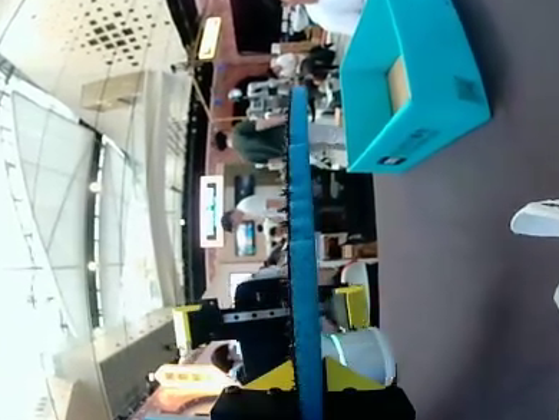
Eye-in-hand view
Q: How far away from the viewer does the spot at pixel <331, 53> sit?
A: 179.1 in.
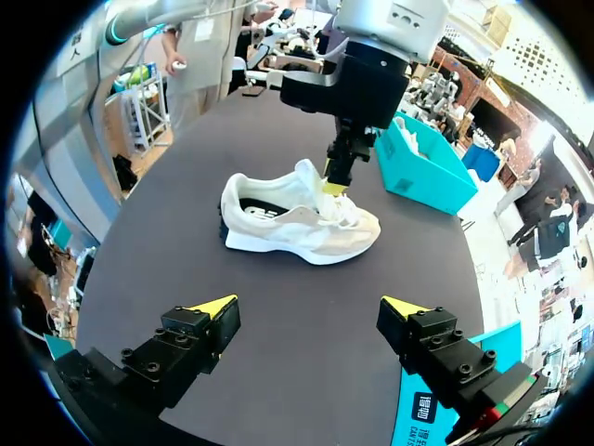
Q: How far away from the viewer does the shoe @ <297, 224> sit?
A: 10.7 in.
